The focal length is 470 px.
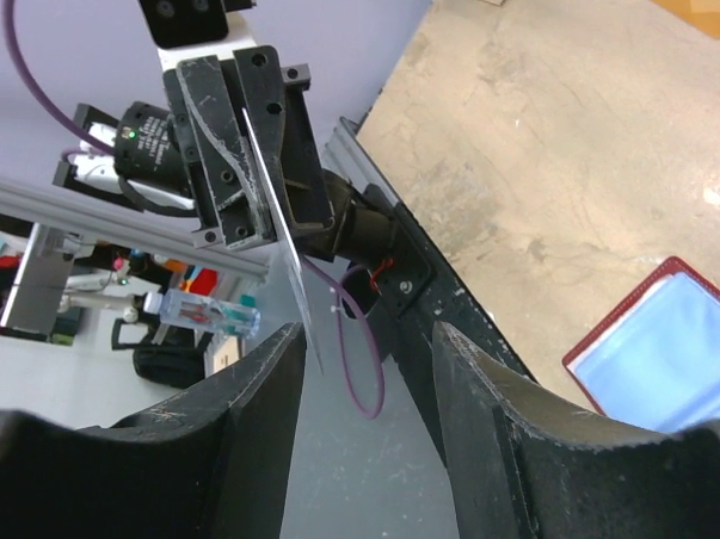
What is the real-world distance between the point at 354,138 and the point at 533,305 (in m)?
0.432

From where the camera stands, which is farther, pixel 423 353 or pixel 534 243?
pixel 423 353

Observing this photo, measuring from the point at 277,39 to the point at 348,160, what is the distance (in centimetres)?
18.9

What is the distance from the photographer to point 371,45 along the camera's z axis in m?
0.687

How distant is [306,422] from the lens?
60.0cm

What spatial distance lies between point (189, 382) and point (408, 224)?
2760 mm

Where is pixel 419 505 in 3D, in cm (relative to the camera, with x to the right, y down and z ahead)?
(5.2, 20.7, 40.5)

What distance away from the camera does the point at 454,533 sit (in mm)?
366

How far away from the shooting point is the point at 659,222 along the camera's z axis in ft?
0.998

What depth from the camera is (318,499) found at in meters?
0.533

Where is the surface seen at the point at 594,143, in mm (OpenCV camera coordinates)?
(183, -98, 362)

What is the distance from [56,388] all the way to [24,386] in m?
0.143

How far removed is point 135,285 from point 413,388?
1488mm

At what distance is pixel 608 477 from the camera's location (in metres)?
0.044

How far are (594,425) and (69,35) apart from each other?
70.4 cm

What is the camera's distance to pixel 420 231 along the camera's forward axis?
514 millimetres

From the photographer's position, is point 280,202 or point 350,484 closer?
point 280,202

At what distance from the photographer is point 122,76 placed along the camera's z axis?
61.6 centimetres

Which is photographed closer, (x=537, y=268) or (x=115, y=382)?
(x=537, y=268)

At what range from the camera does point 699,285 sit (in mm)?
268

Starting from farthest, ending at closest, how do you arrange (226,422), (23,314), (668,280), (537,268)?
(23,314) > (537,268) > (668,280) > (226,422)

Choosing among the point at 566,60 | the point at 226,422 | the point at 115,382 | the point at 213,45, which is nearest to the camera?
the point at 226,422

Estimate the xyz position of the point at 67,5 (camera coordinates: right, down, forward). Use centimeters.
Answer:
(-34.0, -30.8, 55.3)
